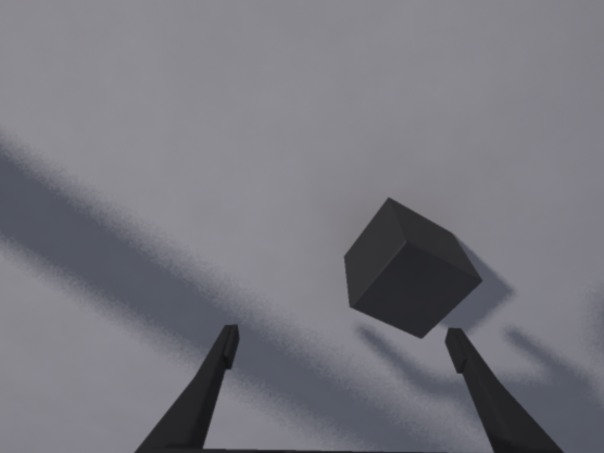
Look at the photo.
So how far away from us is the cube at x=407, y=271 in this picture? Measure in metres.
Answer: 0.16 m.
What's the z-distance of the spot at pixel x=83, y=68 from the camera? Measure in metres.
Answer: 0.17 m.
Tell me the distance between the camera and the spot at pixel x=267, y=136. Measure in metres.
Answer: 0.18 m.
Are the camera and the spot at pixel x=443, y=424 less than 0.7 m apart?
Answer: Yes.
